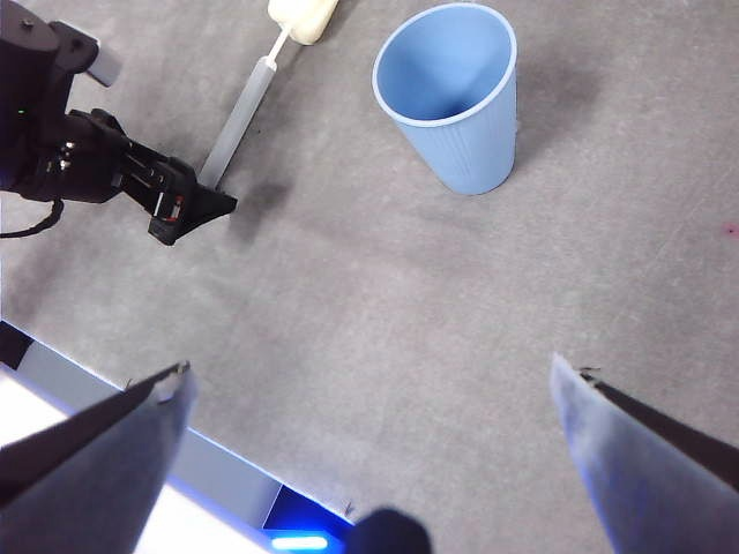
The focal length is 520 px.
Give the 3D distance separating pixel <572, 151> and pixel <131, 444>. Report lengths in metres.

0.351 metres

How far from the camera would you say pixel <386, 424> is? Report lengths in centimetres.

35.1 centimetres

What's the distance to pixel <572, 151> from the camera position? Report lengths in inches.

14.5 inches

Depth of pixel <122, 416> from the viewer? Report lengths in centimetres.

8.7 centimetres

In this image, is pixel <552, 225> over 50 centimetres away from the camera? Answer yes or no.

no

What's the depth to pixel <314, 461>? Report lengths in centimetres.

8.4 centimetres

